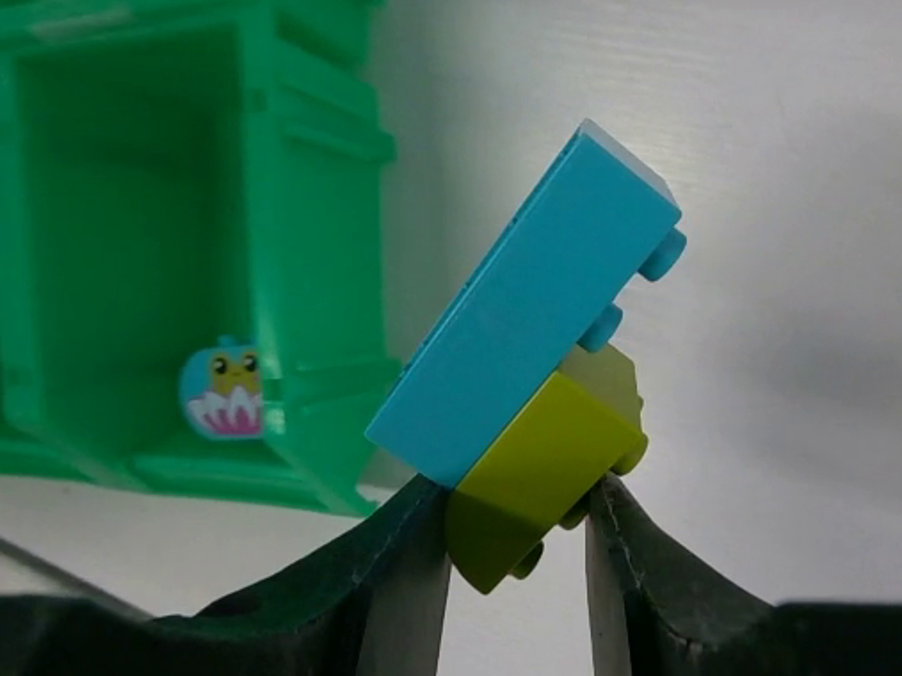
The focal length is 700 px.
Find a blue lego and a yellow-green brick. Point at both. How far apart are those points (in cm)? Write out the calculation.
Blue lego: at (598, 217), depth: about 11.1 cm
Yellow-green brick: at (575, 431), depth: about 12.4 cm
Difference in the image plane: about 3.5 cm
Depth difference = 12.4 - 11.1 = 1.3 cm
Distance = sqrt(difference in the image plane^2 + depth difference^2) = sqrt(3.5^2 + 1.3^2) = 3.7 cm
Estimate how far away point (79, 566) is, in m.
0.37
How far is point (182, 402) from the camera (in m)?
0.29
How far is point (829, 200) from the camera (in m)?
0.23
